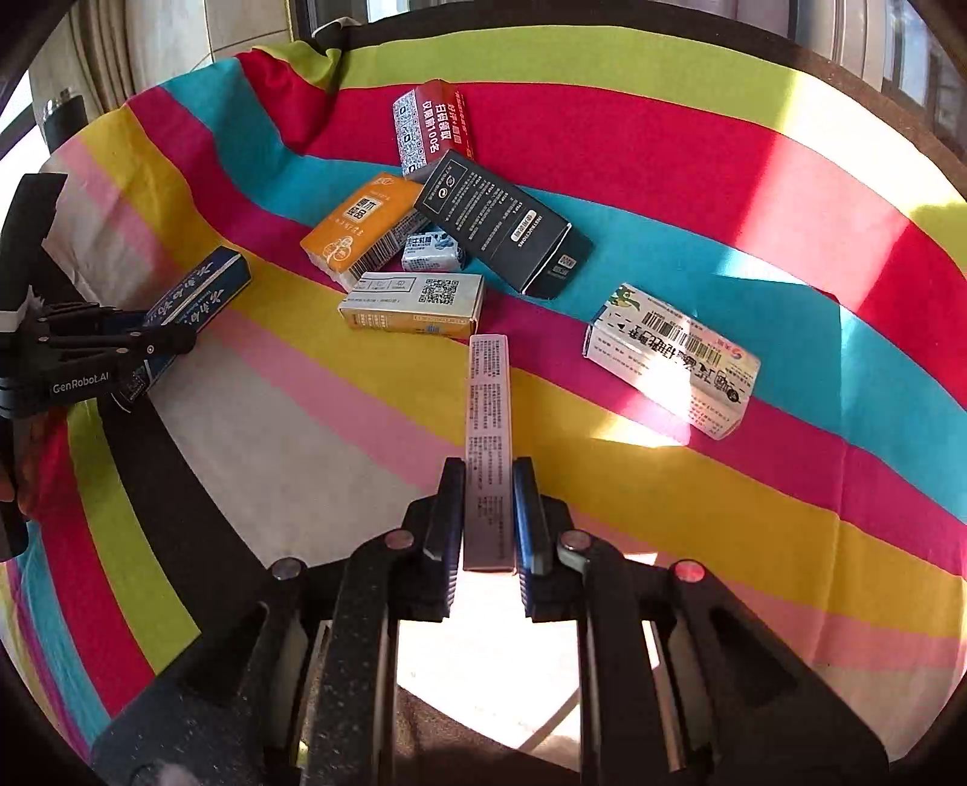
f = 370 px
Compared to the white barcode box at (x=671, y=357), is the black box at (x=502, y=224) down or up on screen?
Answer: up
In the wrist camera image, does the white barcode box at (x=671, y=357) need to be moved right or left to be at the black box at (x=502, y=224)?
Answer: left
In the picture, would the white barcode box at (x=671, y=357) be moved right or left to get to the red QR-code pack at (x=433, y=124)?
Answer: left
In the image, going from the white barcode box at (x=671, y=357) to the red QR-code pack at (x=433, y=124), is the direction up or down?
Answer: up
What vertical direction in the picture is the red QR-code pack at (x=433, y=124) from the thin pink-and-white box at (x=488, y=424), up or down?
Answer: up
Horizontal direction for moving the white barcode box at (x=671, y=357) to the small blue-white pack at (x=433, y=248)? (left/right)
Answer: left
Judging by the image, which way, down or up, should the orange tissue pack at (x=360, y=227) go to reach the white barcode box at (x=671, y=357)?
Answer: down
